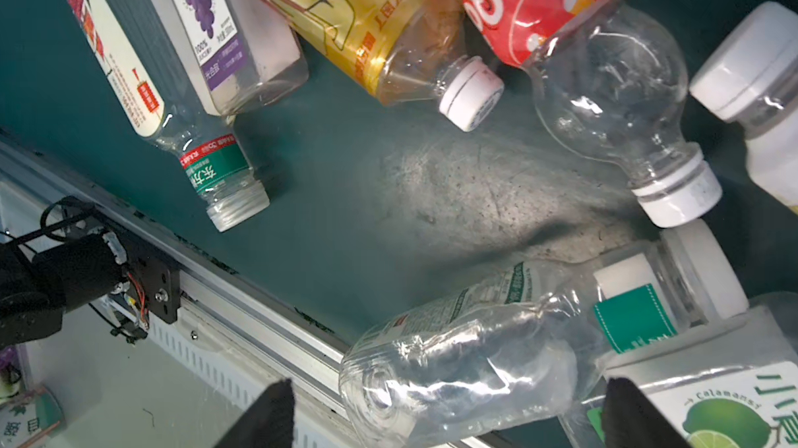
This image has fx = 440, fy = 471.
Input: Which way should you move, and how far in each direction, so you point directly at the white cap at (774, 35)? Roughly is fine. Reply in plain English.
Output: 11 cm right and 6 cm up, then it's aligned.
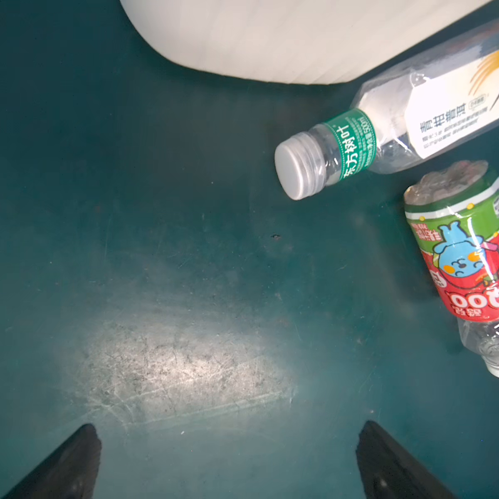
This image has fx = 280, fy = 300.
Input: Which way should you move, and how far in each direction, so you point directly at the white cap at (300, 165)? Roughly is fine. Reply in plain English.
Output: 5 cm right and 6 cm up, then it's aligned.
